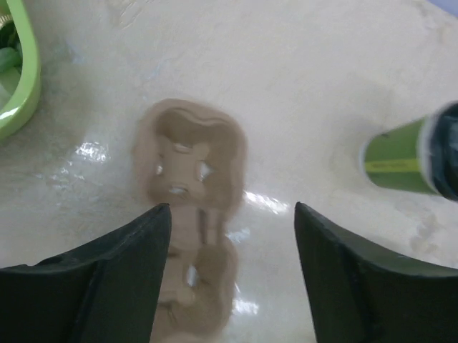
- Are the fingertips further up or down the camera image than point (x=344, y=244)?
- Up.
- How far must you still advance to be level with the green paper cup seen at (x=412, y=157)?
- 9.7 cm.
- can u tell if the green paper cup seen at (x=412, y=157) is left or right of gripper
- Right.
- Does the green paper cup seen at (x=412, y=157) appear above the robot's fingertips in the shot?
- Yes.
